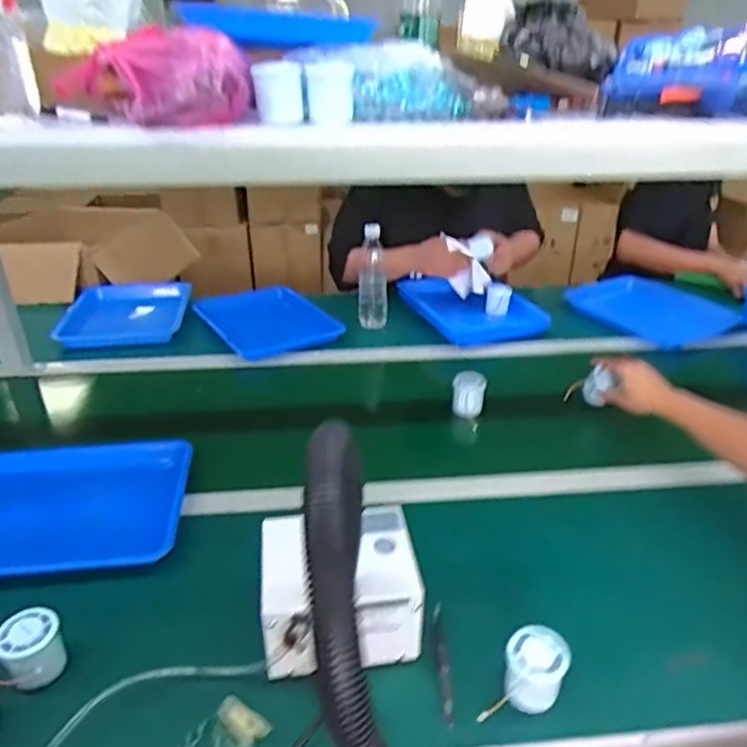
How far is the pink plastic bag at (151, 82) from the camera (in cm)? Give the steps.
Edge pixels: (51, 81), (252, 87)
Physical size across the view ~ 22.4 cm
Size in the image = sqrt((252 - 51)**2 + (87 - 81)**2) = 201 px
Focal length ~ 610 px
Depth = focal length * physical size / size in the image = 610 * 22.4 / 201 = 68.0 cm
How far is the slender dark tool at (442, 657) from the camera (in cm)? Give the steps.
Edge pixels: (434, 606), (451, 727)
Physical size across the view ~ 12.9 cm
Size in the image = sqrt((451 - 434)**2 + (727 - 606)**2) = 122 px
Depth = focal length * physical size / size in the image = 610 * 12.9 / 122 = 64.5 cm
